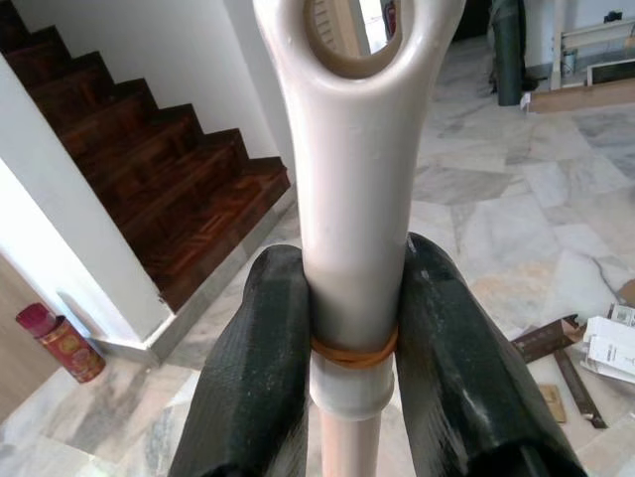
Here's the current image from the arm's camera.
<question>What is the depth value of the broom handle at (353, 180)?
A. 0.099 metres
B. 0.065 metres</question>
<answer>B.</answer>
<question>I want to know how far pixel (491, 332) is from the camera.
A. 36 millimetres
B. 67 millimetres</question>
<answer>B.</answer>
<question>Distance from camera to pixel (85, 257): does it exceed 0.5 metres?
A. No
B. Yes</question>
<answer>B.</answer>
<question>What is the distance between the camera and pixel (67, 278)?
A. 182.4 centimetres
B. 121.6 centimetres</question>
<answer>B.</answer>
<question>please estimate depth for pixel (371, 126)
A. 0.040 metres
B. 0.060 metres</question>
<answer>B.</answer>
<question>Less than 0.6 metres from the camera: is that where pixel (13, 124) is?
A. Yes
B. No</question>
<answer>B.</answer>
